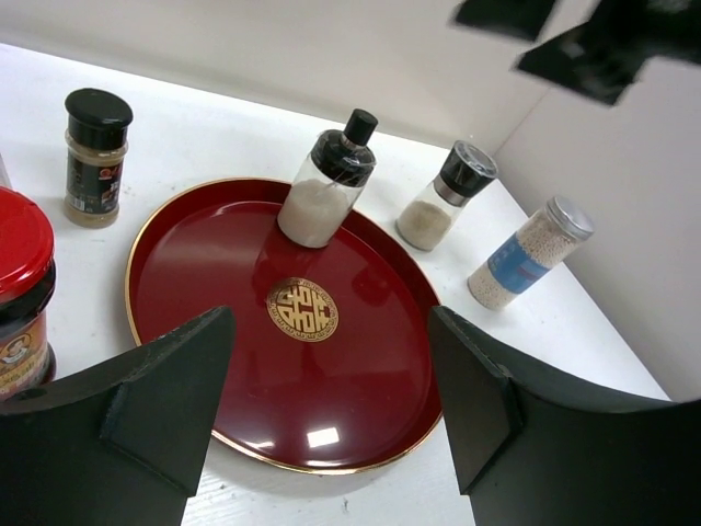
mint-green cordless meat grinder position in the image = no mint-green cordless meat grinder in this image
the surface at 575,129/the surface at 159,418 farther from lens = surface at 575,129
red-lidded jar position in the image = 16,274
more distant: the black-capped shaker at 95,153 or the surface at 438,54 = surface at 438,54
grey grinder pixel = 449,195
the dark-red tray at 198,269 depth estimate (inches) = 14.5
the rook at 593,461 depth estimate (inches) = no rook in view
